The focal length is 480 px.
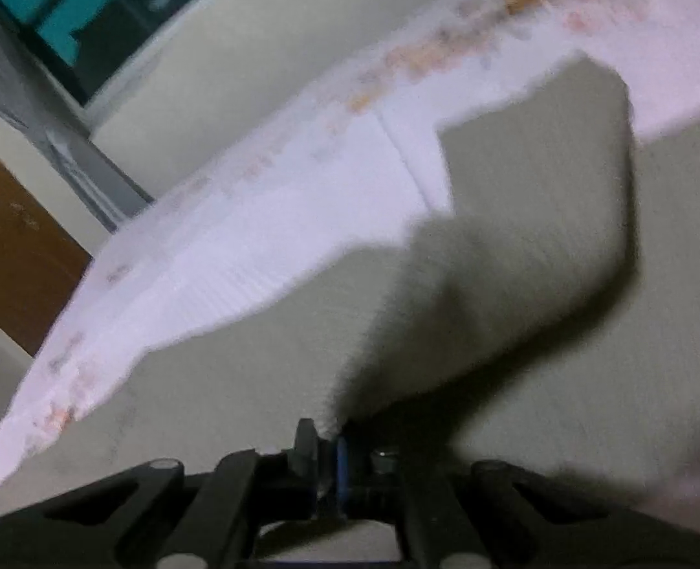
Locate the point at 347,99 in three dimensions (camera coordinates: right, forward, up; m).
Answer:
(-0.002, 0.724, 0.293)

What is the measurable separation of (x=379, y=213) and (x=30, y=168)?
2.03 metres

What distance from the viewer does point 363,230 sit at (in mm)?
346

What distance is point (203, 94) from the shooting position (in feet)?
5.51

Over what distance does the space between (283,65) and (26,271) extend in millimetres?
1573

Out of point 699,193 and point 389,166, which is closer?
point 699,193

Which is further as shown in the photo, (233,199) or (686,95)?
(233,199)

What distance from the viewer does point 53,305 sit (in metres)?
2.10

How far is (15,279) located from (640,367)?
2585 millimetres

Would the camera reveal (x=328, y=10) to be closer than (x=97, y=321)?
No

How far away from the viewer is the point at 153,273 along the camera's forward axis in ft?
2.34

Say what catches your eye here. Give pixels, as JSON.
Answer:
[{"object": "pants", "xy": [519, 290]}]

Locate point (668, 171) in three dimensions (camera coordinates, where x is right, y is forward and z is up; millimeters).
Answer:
(152, 190, 56)

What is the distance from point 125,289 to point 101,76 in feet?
4.56

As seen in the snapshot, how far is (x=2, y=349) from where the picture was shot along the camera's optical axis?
2190 millimetres

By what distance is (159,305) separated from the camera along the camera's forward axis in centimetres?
55.0

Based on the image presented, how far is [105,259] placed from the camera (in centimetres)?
122.4

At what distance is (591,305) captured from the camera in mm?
158
